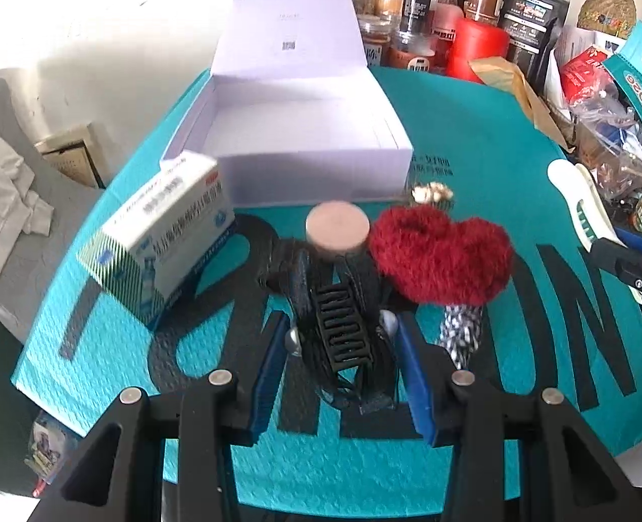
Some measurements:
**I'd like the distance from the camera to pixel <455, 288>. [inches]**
About 7.2 in.

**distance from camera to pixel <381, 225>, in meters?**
Pixel <381, 225> sits about 0.222 m away.

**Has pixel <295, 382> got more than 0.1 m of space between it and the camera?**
yes

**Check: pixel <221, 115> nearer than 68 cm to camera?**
yes

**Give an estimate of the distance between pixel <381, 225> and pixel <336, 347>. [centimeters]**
It comes to 13.4 cm.

